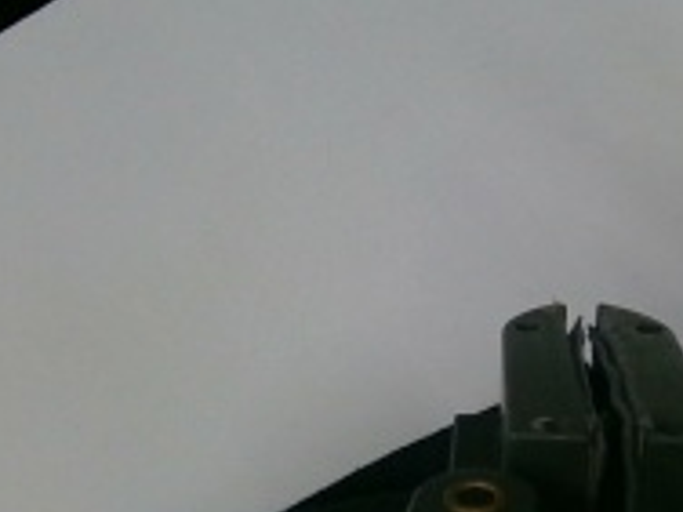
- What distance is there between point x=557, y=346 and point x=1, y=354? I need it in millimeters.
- 179 millimeters
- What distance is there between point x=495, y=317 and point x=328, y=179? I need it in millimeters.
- 66 millimeters
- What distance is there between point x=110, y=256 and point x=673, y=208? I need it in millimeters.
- 154 millimeters
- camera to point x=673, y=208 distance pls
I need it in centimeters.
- 18.3 centimeters
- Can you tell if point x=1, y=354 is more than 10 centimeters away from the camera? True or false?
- true
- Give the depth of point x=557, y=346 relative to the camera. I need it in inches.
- 3.8 inches
